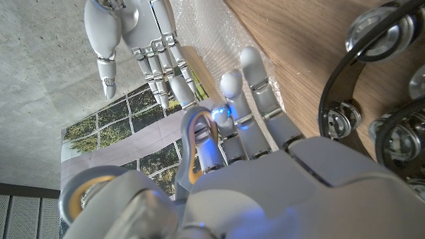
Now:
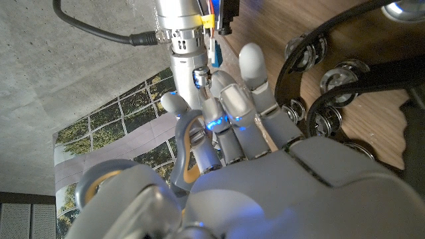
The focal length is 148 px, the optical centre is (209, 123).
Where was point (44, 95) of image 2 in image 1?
[53, 91]
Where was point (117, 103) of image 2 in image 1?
[125, 101]
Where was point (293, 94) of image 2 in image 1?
[345, 95]
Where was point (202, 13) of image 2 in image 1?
out of view
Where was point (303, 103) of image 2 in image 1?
[357, 106]
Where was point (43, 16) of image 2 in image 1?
[53, 10]
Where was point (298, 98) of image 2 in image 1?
[350, 100]
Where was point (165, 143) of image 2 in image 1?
[172, 144]
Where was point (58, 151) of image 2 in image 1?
[65, 148]
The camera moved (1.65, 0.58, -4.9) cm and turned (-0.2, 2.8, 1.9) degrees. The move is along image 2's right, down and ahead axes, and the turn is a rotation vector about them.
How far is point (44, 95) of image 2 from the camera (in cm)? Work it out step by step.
Match in image 1: (53, 91)
Lens distortion: small
Corrected for the turn = (53, 91) rotated by (0.2, -2.8, -1.9) degrees = (36, 94)
Shift in x = 36 - 44 = -8 px, too small to triangulate
Depth: about 81.9 cm
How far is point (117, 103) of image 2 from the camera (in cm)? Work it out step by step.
Match in image 1: (125, 101)
Lens distortion: small
Corrected for the turn = (125, 101) rotated by (0.2, -2.8, -1.9) degrees = (114, 103)
Shift in x = 114 - 117 = -3 px, too small to triangulate
Depth: about 96.4 cm
